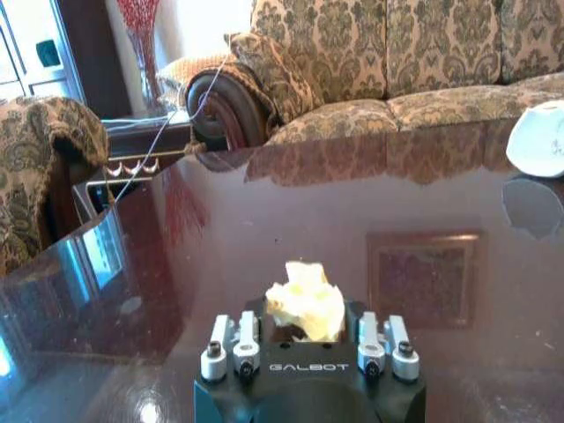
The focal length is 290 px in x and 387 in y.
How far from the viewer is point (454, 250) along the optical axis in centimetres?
26.8

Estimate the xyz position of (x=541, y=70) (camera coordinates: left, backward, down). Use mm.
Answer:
(-1152, -1274, -491)

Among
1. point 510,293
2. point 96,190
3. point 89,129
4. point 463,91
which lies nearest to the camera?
point 510,293

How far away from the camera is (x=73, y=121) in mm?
821

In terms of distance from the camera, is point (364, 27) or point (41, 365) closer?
point (41, 365)

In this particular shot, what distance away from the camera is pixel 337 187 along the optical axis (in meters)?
0.428

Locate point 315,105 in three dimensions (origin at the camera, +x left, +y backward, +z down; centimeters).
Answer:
(-15.2, -140.0, -40.7)

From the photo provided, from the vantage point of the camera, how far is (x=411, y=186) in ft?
1.301

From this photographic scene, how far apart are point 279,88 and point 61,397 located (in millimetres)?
1127

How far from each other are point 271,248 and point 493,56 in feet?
5.068

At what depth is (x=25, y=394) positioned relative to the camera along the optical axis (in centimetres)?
19.8

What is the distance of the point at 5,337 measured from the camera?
252mm

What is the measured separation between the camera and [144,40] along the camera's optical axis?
1859 mm

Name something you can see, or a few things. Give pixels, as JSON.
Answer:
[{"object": "crumpled yellowish paper wad", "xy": [305, 302]}]

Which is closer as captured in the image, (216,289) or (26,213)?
(216,289)

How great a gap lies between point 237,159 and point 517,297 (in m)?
0.538

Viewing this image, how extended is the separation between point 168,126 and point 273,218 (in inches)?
43.33

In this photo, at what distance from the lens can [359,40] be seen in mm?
1454
